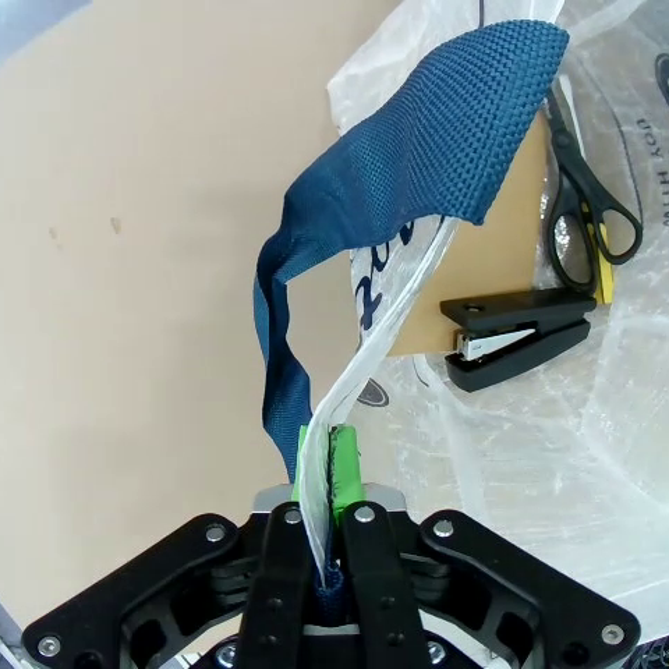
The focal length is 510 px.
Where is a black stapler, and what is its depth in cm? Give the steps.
Position in the image: (516, 331)
Edges: (517, 293), (525, 371)
Size in the image = √((525 − 517)² + (371 − 293)²) = 78 px
Actual size ≈ 5.3 cm
Depth = focal length × actual size ÷ size in the image = 510 × 5.3 ÷ 78 = 34.7 cm
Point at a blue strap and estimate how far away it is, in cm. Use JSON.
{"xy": [436, 117], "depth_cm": 10.6}
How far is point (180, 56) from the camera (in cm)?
32.5
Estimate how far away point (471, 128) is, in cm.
10.0
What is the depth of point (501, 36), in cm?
9.2
